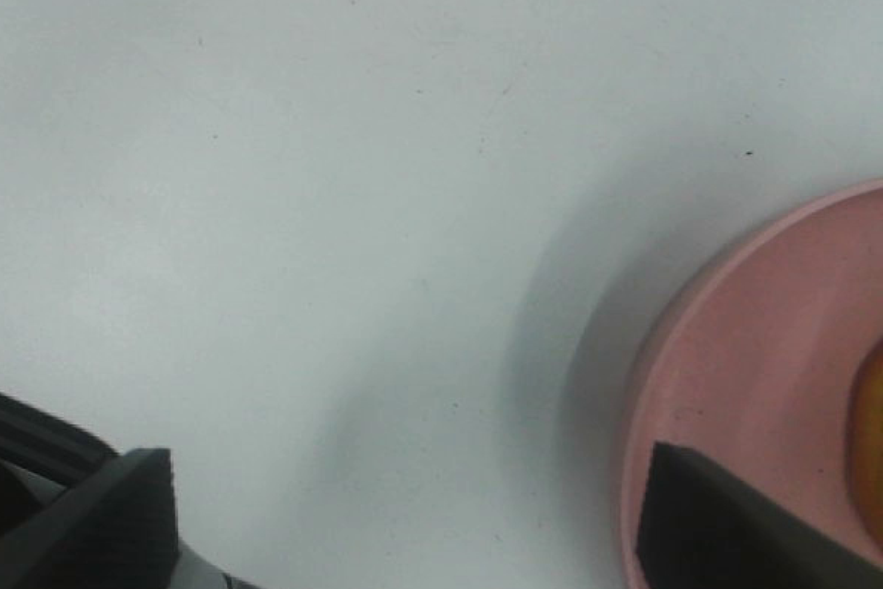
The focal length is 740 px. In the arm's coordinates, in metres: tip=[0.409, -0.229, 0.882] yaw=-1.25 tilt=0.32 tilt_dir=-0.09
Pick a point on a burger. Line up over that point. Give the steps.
Burger: pixel (868, 442)
Where the gripper would land: (348, 371)
Error right in the picture ≈ 0.173 m
Error up in the picture ≈ -0.023 m
Picture right, in the arm's axes = (cos(yaw), sin(yaw)) = (cos(-1.25), sin(-1.25)) = (0.315, -0.949)
Picture up, in the arm's axes = (-sin(yaw), cos(yaw)) = (0.949, 0.315)
Move = error right × picture right + error up × picture up = 0.173 × (0.315, -0.949) + (-0.023) × (0.949, 0.315) = (0.033, -0.171) m
Goal = tip + move = (0.409, -0.229) + (0.033, -0.171) = (0.442, -0.400) m
Distance to move = √(0.033² + (-0.171)²) = 0.174 m
Lined up before the move (within 0.02 m)? 0.174 ≥ 0.02, so no
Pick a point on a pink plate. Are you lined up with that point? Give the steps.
Pink plate: pixel (766, 411)
Where the gripper would land: (348, 371)
Error right in the picture ≈ 0.147 m
Error up in the picture ≈ -0.015 m
Picture right, in the arm's axes = (cos(yaw), sin(yaw)) = (cos(-1.25), sin(-1.25)) = (0.315, -0.949)
Picture up, in the arm's axes = (-sin(yaw), cos(yaw)) = (0.949, 0.315)
Move = error right × picture right + error up × picture up = 0.147 × (0.315, -0.949) + (-0.015) × (0.949, 0.315) = (0.032, -0.144) m
Goal = tip + move = (0.409, -0.229) + (0.032, -0.144) = (0.441, -0.373) m
Distance to move = √(0.032² + (-0.144)²) = 0.148 m
Lined up (within 0.02 m)? 0.148 ≥ 0.02, so no
